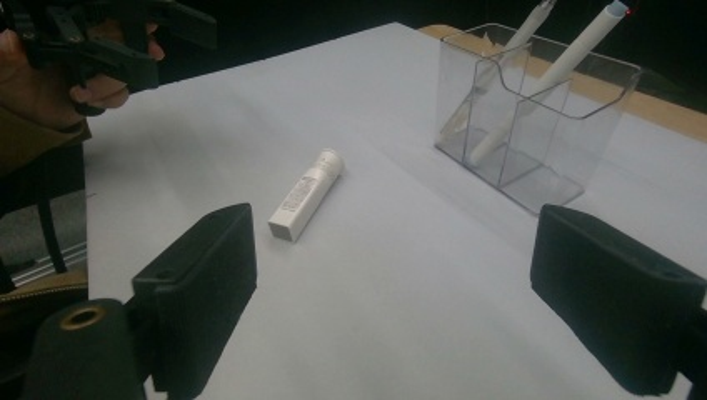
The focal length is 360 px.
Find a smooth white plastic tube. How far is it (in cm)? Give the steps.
Position in the image: (287, 220)
Opposite edges: (295, 187), (318, 204)
Size in the image = sqrt((318 - 295)^2 + (204 - 187)^2) = 29 px
Physical size ≈ 2.2 cm
Depth = focal length * physical size / size in the image = 360 * 2.2 / 29 = 27.3 cm
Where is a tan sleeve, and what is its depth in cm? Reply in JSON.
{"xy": [27, 139], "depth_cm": 31.8}
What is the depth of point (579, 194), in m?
0.288
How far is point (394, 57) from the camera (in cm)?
52.9
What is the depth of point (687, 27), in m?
1.455
